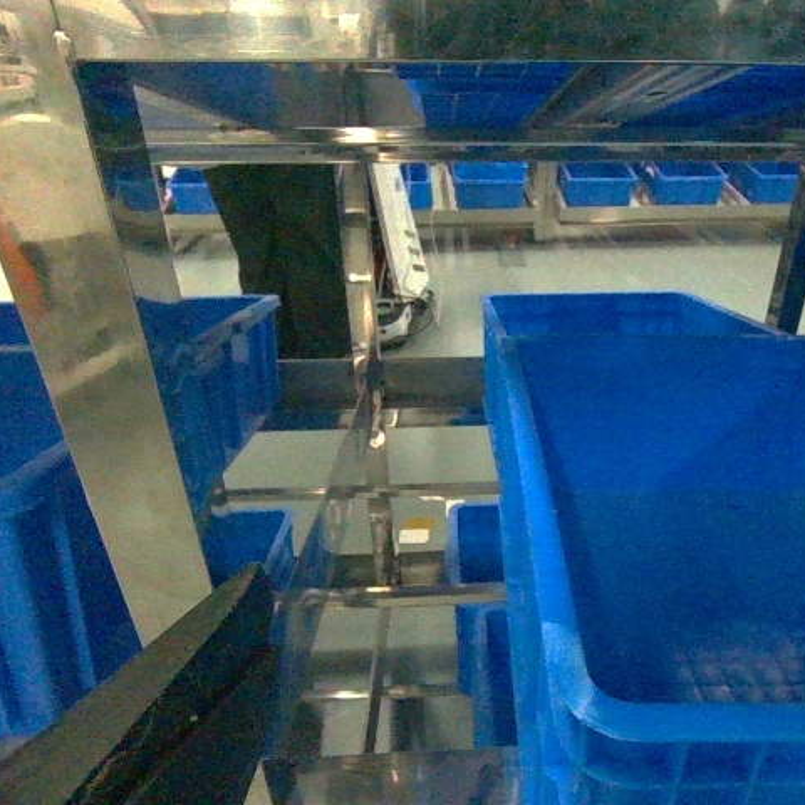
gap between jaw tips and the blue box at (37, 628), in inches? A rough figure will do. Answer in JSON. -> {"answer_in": 15}
